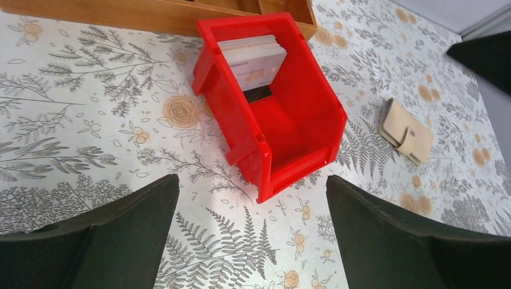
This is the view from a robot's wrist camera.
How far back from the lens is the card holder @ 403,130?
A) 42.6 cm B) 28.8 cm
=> A
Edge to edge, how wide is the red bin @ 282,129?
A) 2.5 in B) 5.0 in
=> B
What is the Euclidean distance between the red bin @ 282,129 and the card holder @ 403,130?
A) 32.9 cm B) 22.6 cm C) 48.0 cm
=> B
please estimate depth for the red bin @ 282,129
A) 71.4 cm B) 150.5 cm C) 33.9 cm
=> C
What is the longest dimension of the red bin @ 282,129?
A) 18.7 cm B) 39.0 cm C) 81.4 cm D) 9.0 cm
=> A
